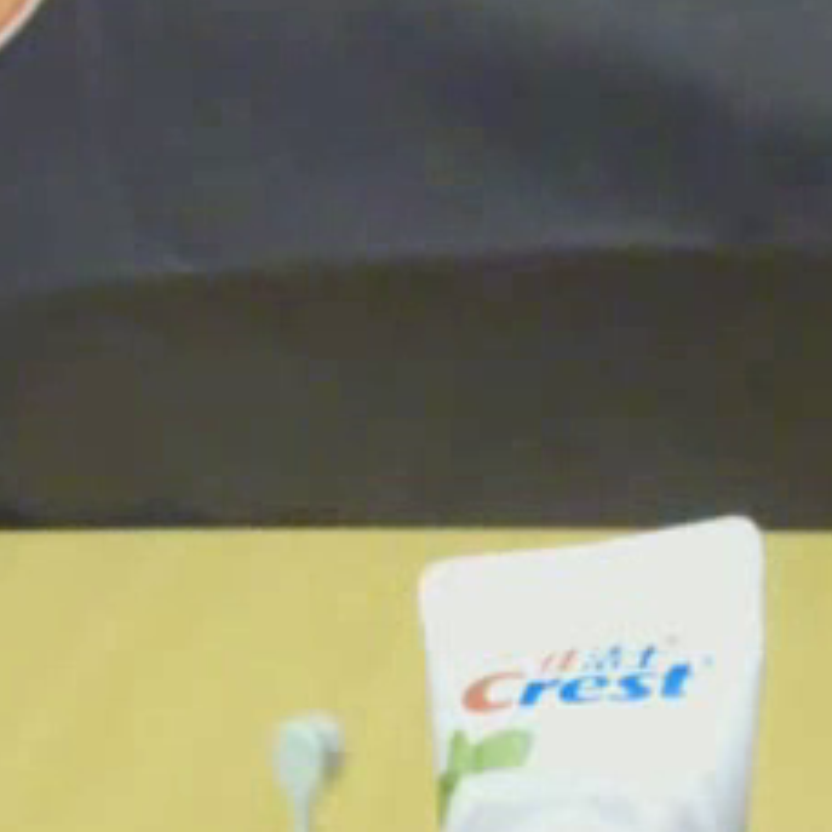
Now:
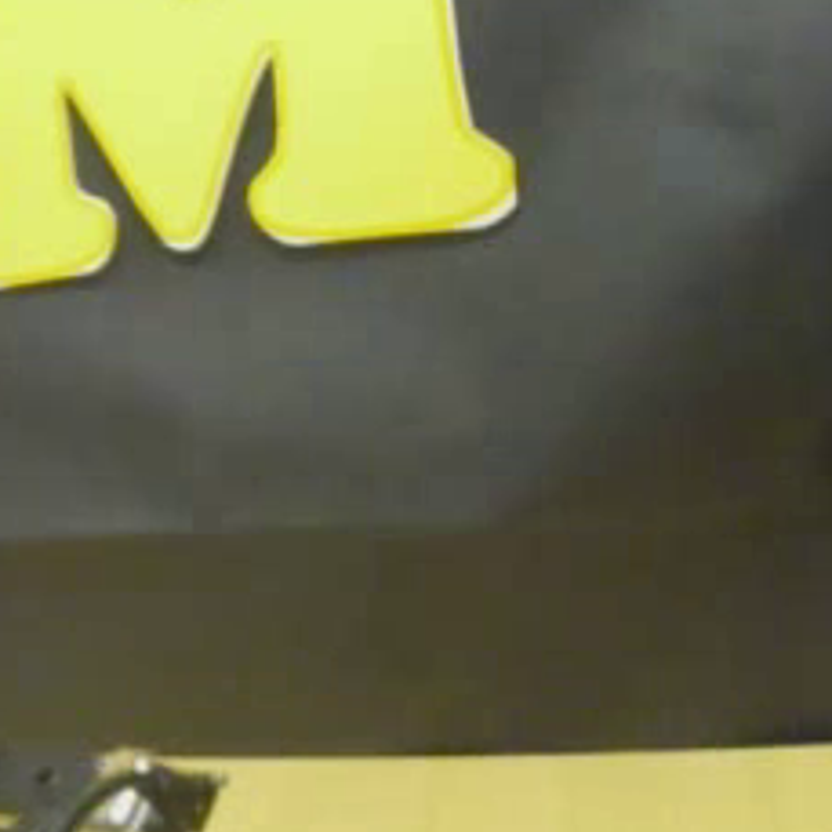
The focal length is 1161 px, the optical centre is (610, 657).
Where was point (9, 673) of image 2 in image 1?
[416, 441]
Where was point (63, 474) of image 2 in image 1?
[535, 178]
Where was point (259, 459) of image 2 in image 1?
[827, 169]
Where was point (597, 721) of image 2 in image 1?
out of view
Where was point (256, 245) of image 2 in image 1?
out of view
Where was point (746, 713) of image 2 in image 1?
out of view
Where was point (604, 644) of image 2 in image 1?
out of view
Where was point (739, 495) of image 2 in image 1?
out of view
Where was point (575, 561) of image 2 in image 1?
out of view
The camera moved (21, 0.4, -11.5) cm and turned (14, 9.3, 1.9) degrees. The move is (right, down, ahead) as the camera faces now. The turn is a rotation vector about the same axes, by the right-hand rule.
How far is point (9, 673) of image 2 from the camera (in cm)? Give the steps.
Same point in image 1: (416, 441)
Lens distortion: too large to triangulate
Estimated depth ≈ 70.3 cm
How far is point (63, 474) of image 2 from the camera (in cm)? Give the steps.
Same point in image 1: (535, 178)
Lens distortion: too large to triangulate
Estimated depth ≈ 65.3 cm
